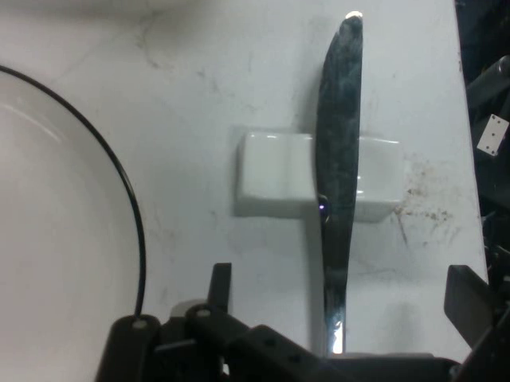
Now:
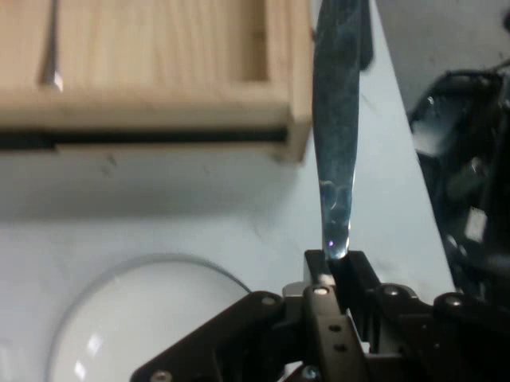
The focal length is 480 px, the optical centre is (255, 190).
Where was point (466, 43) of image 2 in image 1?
out of view
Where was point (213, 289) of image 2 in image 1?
[52, 141]
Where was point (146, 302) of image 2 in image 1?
out of view
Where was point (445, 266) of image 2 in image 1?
[466, 152]
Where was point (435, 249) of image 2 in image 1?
[455, 123]
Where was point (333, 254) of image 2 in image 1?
moved
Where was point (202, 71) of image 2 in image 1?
out of view
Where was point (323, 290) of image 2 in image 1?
moved
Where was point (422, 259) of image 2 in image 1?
[430, 138]
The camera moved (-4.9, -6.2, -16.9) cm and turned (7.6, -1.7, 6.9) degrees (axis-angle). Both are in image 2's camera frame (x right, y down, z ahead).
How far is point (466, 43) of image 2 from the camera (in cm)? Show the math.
Same point in image 1: out of view, so can't triangulate
Estimated depth ≈ 118.0 cm
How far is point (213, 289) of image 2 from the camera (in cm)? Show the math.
Same point in image 1: (52, 141)
Lens distortion: small
With the camera's turn undone = (52, 141) rotated by (-7.6, 1.7, -6.9) degrees = (68, 228)
Shift in x = 68 − 213 = -145 px
Pixels from centre = 68 − 255 = -187 px
Depth = (focal length × move right − pixels from centre × move ahead) ÷ shift = (480 × (-4.9) − (-187) × (-16.9)) ÷ (-145) = (-2352 − 3160.3) ÷ (-145) = -5512.3 ÷ (-145) = 38.0 cm
